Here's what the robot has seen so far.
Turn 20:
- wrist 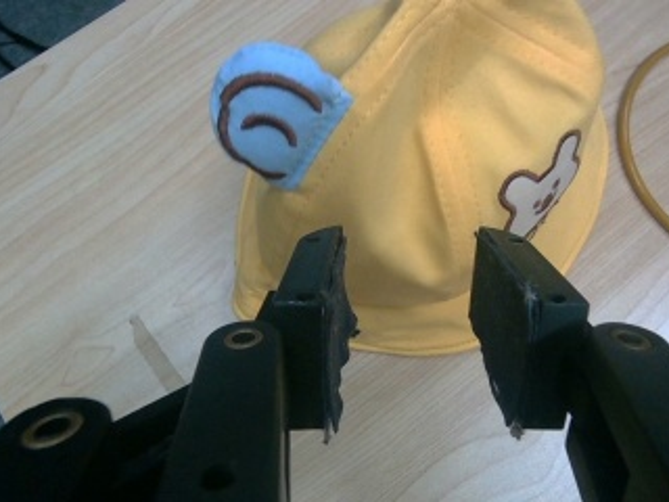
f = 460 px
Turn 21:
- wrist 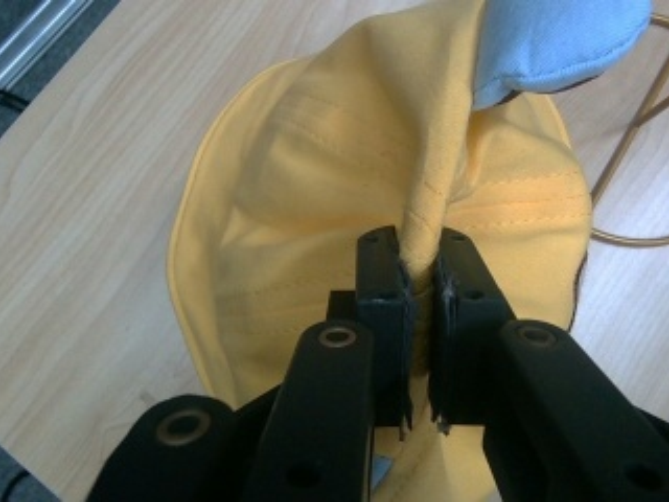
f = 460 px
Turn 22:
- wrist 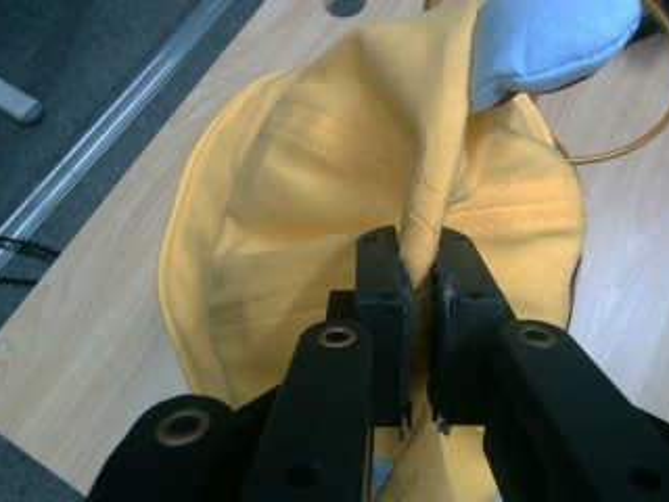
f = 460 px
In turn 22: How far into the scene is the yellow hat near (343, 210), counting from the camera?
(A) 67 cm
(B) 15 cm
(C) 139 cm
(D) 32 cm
B
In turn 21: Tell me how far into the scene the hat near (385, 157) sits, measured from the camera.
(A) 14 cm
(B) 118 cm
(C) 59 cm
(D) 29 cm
A
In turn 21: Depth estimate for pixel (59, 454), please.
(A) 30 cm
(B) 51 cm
A
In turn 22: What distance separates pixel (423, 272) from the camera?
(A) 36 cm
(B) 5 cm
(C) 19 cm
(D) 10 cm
D
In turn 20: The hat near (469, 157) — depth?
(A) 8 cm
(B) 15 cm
B
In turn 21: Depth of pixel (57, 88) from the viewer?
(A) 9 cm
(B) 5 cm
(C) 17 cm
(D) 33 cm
D
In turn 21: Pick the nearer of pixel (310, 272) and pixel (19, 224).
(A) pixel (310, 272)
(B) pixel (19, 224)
A
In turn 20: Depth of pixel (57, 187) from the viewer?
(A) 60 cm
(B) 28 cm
B
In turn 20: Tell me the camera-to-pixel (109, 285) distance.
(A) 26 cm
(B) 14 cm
A
